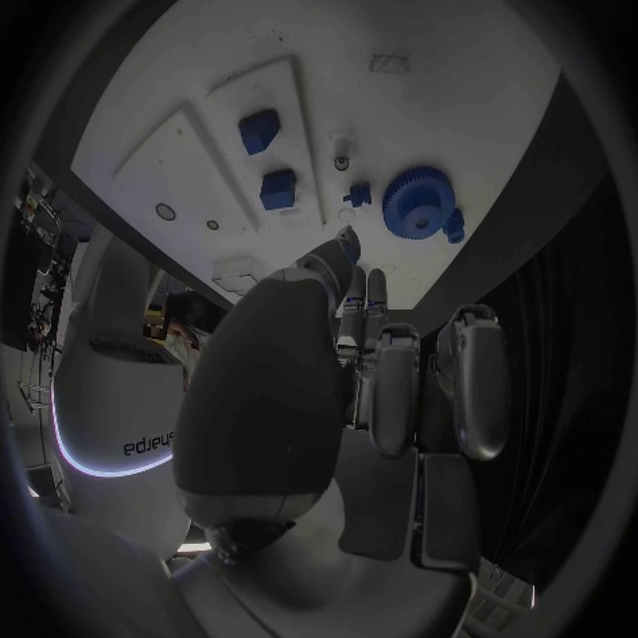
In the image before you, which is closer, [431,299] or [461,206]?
[461,206]

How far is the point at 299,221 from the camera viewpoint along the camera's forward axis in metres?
0.153

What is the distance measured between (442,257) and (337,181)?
5.95 inches

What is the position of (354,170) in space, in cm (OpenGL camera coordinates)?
(2.6, 8.7, -11.5)

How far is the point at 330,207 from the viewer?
14.9 centimetres

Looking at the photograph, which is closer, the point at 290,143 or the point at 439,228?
the point at 290,143

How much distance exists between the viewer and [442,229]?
156 mm

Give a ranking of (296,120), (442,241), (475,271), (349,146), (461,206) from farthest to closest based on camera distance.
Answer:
(475,271) → (442,241) → (461,206) → (349,146) → (296,120)

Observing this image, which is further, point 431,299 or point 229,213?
point 431,299

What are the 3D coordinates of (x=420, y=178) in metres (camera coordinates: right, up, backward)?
(0.071, 0.079, -0.101)

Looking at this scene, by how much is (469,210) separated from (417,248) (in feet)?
0.220

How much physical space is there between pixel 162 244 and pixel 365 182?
0.239 metres

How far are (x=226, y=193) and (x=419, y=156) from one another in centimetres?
14.7

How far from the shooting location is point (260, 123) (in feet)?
0.249

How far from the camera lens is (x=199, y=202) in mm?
127

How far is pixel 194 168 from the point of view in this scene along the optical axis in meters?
0.099

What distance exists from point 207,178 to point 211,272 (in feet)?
0.538

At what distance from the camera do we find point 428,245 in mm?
174

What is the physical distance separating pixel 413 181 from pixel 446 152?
0.100 ft

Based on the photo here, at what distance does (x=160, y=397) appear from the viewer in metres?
0.212

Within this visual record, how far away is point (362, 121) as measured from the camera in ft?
0.277

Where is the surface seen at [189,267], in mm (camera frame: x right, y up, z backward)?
(-197, 63, -232)

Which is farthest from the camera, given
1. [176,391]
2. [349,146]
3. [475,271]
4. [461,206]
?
[176,391]
